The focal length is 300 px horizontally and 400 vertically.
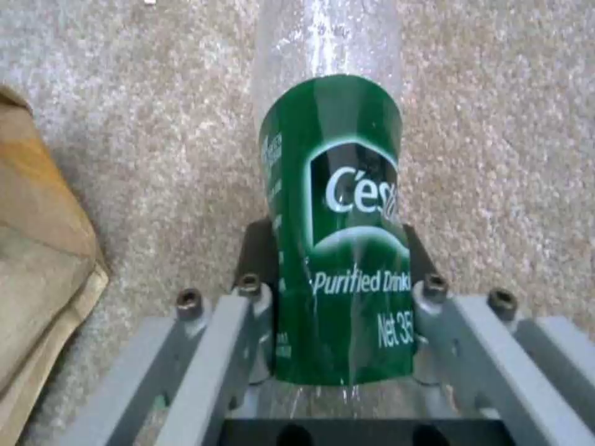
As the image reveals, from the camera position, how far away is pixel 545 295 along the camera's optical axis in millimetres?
125

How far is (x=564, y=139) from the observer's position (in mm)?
143

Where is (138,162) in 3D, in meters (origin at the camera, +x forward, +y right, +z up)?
(0.158, -0.084, 0.025)

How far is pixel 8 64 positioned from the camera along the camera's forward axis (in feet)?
0.598

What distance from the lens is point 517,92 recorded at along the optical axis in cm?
15.2

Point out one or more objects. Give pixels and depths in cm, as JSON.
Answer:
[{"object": "green label", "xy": [338, 247], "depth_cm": 8.6}]

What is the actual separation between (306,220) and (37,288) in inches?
4.19

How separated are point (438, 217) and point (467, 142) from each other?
0.113 feet

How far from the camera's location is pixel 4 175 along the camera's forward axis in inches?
4.41

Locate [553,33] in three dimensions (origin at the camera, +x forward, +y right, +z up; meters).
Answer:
(0.159, 0.136, 0.077)

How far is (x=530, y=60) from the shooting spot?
0.156m

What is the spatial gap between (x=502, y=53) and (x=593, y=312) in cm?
10.2

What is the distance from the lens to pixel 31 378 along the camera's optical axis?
119 mm

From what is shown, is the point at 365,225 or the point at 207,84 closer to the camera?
the point at 365,225

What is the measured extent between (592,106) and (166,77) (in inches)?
8.73

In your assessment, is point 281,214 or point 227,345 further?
point 281,214

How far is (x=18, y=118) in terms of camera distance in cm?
13.3

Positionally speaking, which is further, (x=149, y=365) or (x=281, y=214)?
(x=281, y=214)
